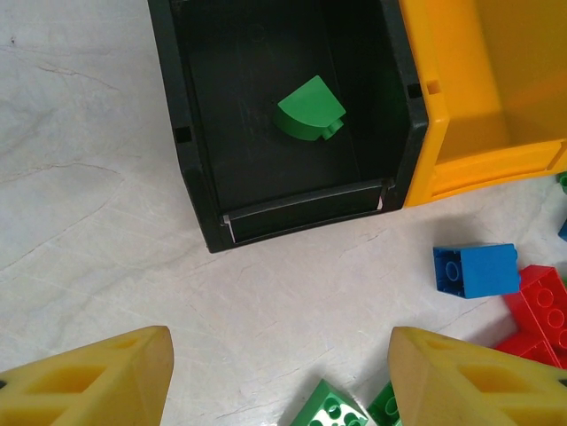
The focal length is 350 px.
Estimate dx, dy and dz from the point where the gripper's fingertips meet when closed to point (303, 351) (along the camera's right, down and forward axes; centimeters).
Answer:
(1.6, 5.7, 14.0)

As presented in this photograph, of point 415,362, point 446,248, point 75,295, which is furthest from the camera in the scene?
point 446,248

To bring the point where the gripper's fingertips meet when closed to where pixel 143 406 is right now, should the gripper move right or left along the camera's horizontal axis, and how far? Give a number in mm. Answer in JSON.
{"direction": "left", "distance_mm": 30}

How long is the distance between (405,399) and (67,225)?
21.5 centimetres

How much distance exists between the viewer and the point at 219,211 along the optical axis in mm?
186

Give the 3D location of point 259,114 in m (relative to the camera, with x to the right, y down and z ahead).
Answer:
(-0.013, -0.068, 0.235)

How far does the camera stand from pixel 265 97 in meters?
0.237

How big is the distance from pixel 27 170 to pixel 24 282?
0.228ft

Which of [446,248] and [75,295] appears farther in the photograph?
[446,248]

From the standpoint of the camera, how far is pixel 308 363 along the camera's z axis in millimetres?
233

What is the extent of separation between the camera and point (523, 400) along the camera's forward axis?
57 millimetres

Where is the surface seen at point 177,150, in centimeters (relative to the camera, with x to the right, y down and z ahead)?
(-4.4, -2.8, 15.3)

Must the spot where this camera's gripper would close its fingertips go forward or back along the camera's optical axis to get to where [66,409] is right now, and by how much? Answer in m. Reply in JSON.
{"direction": "back", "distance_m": 0.037}

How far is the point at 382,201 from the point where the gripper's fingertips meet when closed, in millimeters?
136

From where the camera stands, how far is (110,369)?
6.7 centimetres

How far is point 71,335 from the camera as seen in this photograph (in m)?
0.215

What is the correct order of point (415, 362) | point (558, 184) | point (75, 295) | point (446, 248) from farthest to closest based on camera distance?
1. point (558, 184)
2. point (446, 248)
3. point (75, 295)
4. point (415, 362)

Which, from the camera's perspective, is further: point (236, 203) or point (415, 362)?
point (236, 203)

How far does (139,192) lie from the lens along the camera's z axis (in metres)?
0.225

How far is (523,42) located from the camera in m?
0.232

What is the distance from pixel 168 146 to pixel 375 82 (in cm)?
13.4

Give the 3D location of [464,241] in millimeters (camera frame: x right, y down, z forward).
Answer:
(136, 20, 253)

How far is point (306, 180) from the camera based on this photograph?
0.779 feet

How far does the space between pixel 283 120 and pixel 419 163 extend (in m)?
0.084

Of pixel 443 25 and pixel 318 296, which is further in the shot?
pixel 443 25

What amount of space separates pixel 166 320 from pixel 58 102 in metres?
0.156

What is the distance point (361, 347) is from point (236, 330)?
87 millimetres
